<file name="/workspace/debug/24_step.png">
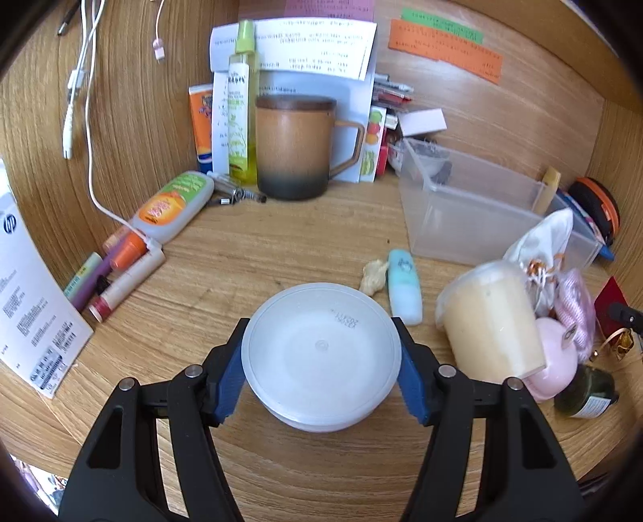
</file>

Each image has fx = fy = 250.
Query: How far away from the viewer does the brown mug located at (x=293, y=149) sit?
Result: About 8.8 inches.
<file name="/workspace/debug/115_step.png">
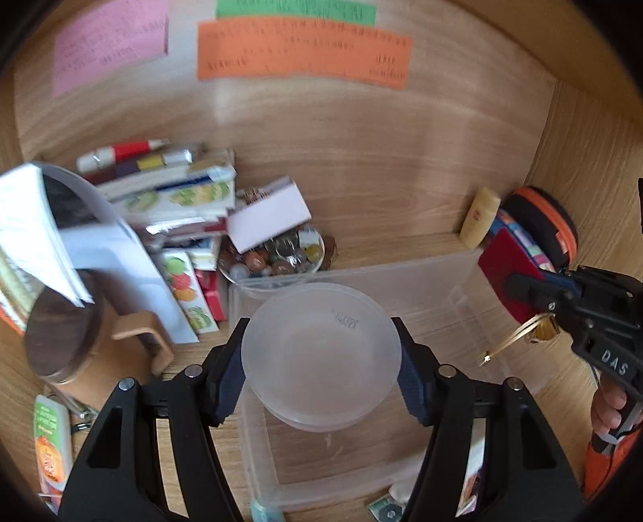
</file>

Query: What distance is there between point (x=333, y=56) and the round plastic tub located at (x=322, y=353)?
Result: About 9.5 inches.
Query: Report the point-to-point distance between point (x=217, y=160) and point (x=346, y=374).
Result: About 7.3 inches.
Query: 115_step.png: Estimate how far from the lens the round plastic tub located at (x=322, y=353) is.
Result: About 3.7 inches.
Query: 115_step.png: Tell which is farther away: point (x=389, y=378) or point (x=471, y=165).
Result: Point (x=471, y=165).
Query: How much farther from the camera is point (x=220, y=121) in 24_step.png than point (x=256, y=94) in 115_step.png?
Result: 2.8 inches.
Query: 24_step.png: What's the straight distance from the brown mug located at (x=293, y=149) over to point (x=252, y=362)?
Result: About 8.0 inches.
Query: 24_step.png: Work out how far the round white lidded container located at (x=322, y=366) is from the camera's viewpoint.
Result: About 3.5 inches.
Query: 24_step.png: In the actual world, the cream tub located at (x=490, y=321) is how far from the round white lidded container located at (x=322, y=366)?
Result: About 3.7 inches.
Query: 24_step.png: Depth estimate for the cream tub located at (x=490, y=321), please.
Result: About 4.3 inches.
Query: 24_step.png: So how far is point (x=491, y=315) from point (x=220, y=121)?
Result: About 13.2 inches.
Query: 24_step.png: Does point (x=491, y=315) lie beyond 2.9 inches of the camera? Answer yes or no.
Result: Yes.
